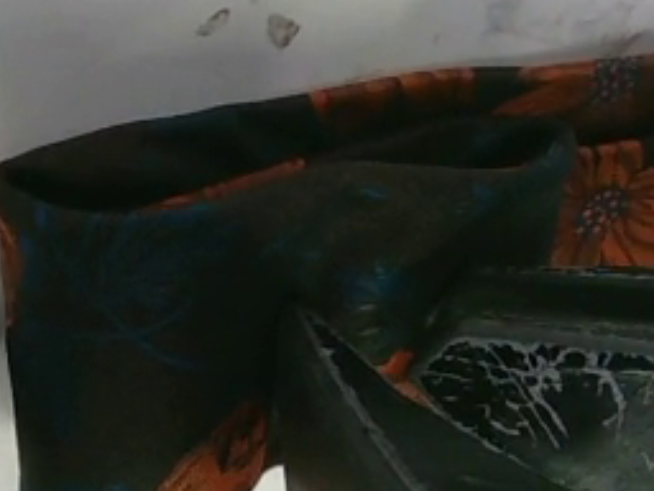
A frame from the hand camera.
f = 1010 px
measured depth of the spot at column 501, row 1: 16.9 centimeters.
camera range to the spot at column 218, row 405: 14.3 centimeters.
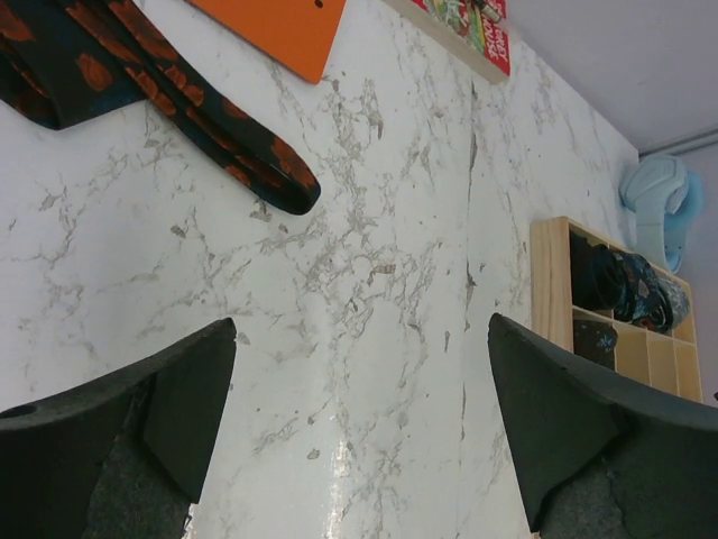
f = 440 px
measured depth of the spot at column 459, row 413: 43.6 centimeters.
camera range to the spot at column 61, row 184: 25.6 centimeters.
